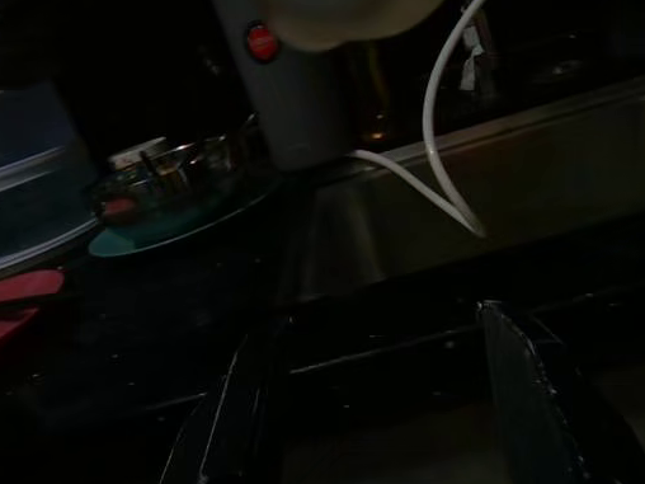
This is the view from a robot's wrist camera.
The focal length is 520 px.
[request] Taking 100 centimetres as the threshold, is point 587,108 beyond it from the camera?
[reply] No
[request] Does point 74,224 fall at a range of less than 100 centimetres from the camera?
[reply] Yes
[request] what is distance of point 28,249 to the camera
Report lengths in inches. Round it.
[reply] Approx. 25 inches
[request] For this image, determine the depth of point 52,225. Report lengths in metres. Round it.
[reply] Approx. 0.67 metres
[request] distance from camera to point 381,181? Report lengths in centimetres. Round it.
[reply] Approx. 62 centimetres
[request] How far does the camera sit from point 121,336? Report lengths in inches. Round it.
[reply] Approx. 13 inches
